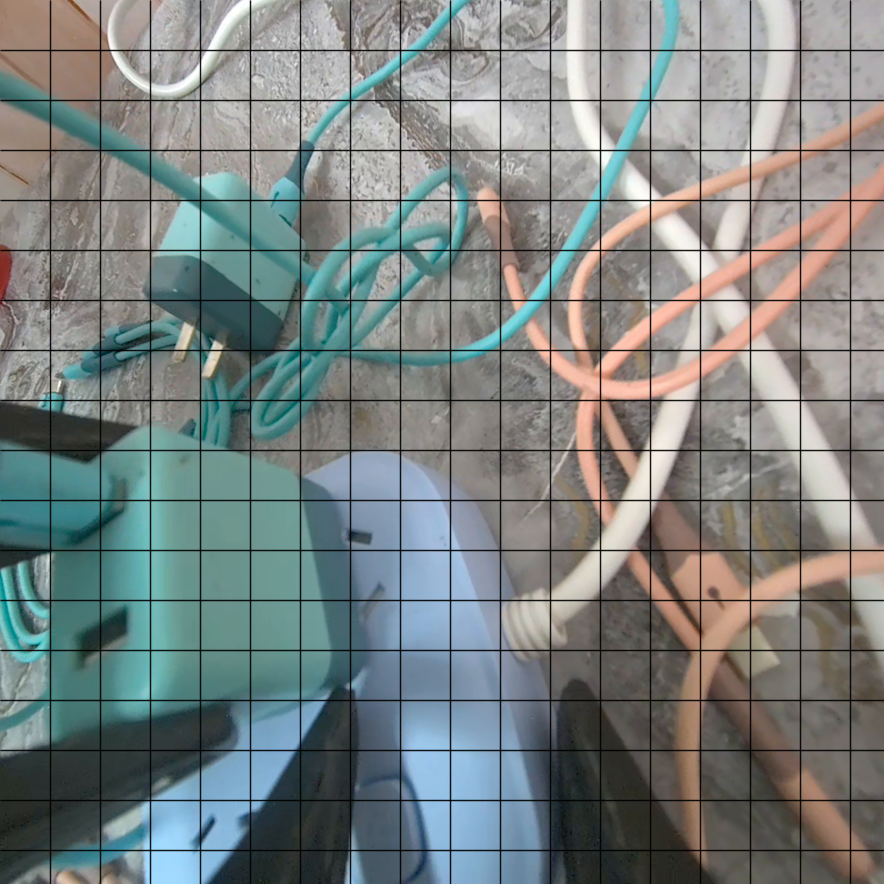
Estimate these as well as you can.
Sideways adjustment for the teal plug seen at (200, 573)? Left by 3.4 cm
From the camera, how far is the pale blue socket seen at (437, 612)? Around 9.8 cm
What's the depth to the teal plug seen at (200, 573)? Around 7.2 cm
